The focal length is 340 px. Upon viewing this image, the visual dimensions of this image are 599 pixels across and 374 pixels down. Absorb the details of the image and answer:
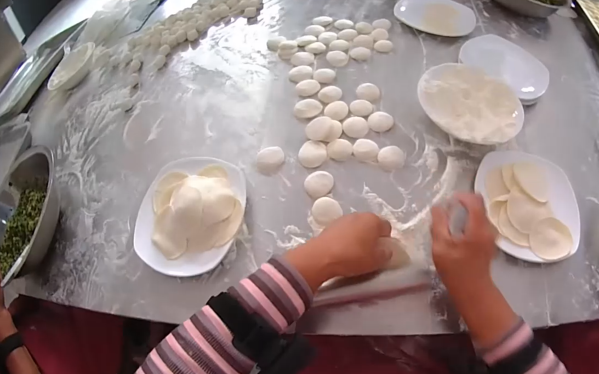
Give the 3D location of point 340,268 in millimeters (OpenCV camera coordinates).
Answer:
(39, 79, 321)

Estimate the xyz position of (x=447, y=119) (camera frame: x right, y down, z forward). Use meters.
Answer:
(0.210, -0.104, 0.452)

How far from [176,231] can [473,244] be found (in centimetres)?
38.8

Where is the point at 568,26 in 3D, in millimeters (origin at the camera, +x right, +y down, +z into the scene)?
(741, -541, 692)

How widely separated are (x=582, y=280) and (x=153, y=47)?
1042 mm

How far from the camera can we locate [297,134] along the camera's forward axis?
544mm

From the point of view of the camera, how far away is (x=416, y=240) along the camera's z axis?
0.415m

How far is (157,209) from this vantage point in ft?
1.635

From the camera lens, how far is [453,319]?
1.217 ft

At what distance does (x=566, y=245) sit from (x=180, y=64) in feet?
2.692

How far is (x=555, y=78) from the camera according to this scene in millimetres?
569

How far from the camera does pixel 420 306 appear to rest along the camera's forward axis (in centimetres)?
37.8

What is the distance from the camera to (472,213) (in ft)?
0.983

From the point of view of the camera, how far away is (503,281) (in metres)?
0.377

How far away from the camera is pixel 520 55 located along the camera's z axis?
1.813 feet
